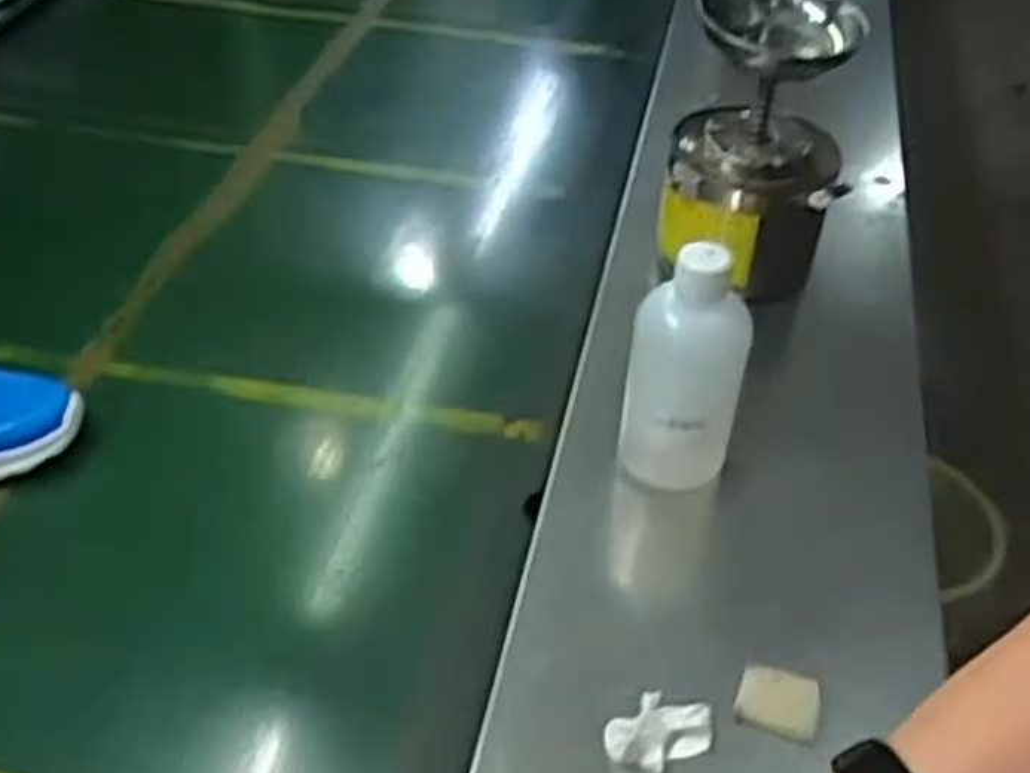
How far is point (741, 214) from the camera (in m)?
0.899
